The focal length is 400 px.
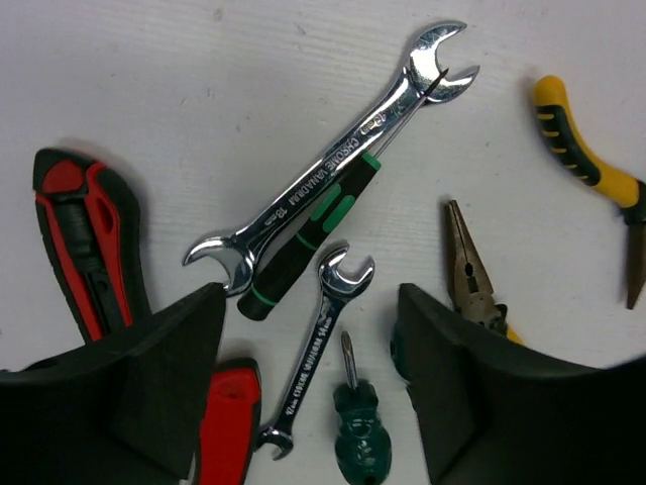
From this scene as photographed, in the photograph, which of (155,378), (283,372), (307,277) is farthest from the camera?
(283,372)

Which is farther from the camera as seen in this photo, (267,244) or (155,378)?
(267,244)

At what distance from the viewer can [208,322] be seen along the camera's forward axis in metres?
0.127

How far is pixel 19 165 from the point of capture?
172 millimetres

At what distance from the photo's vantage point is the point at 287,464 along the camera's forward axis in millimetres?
254

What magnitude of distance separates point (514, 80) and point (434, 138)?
0.145 feet

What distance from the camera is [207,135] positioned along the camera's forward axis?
0.175 meters

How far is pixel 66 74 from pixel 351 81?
119mm

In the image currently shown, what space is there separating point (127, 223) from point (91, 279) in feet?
0.106

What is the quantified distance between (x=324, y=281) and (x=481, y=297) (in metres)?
0.085

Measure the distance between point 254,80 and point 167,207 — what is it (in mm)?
71

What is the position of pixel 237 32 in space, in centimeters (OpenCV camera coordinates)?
(-3.6, -8.9, 16.2)

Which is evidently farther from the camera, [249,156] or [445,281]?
[445,281]

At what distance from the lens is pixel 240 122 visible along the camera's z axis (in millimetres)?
175

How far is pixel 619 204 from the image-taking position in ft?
0.662

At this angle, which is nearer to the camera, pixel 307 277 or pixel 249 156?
pixel 249 156

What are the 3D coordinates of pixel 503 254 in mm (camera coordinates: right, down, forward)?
(96, 3, 213)

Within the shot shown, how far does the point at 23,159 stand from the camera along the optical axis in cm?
17.1

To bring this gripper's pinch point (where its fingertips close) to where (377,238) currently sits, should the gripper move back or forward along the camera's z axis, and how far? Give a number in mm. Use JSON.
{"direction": "forward", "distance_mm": 53}

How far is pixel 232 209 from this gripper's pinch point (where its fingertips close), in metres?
0.065

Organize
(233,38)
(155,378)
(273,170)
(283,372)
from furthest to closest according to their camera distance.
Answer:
(283,372) → (273,170) → (233,38) → (155,378)

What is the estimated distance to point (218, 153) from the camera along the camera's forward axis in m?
0.178

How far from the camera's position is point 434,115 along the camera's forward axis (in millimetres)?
182

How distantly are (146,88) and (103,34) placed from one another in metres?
0.025

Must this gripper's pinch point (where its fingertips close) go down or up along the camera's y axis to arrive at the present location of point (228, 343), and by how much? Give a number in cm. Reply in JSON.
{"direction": "down", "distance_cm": 3.6}

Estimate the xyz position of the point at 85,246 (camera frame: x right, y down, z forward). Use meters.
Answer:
(-0.104, -0.001, 0.170)

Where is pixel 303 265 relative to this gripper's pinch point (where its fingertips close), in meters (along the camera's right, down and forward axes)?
(-0.005, -0.008, 0.042)
